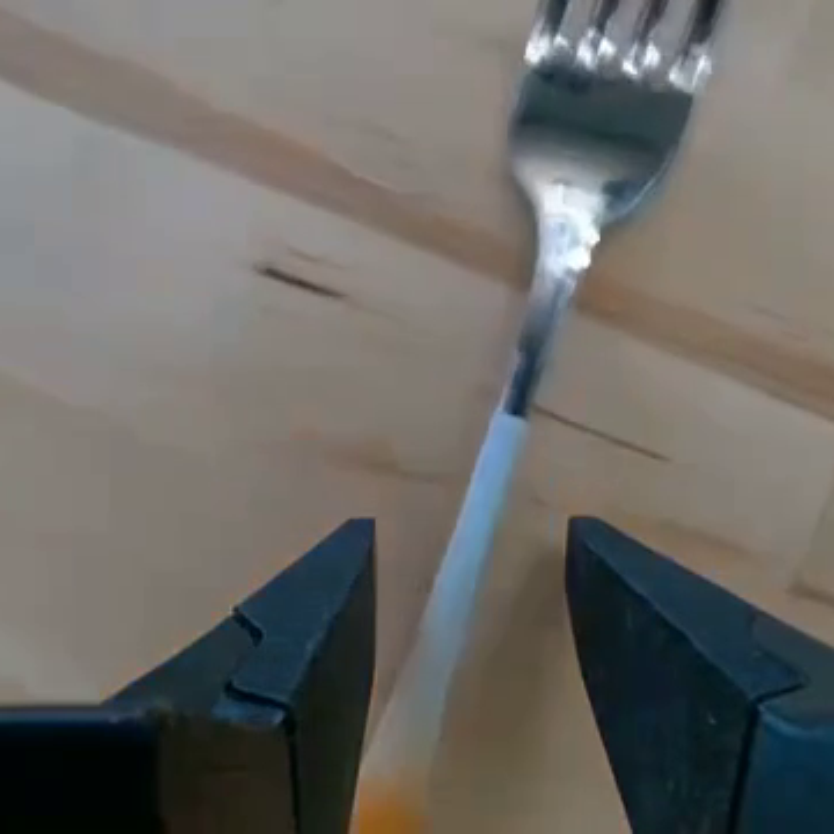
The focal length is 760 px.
What vertical jog, in the gripper's own frame, puts the fingertips in line with the fork at (x=547, y=302)? Report lengths in millimeters. Answer in a sentence. According to the wrist camera, the fork at (x=547, y=302) sits relative to the claw's center line at 32 mm up.
how far left or right do the fingers have to go to be in line with the fork at (x=547, y=302)
Report lengths in millimeters. Answer in a sentence. For the fingers to line up with the fork at (x=547, y=302), the hand should shift 10 mm right.
How much further along its pointing direction must the tool tip go to reach the level of the fork at (x=547, y=302)? Report lengths in millimeters. Answer in a sentence. The gripper's remaining advance to be level with the fork at (x=547, y=302) is 16 mm.
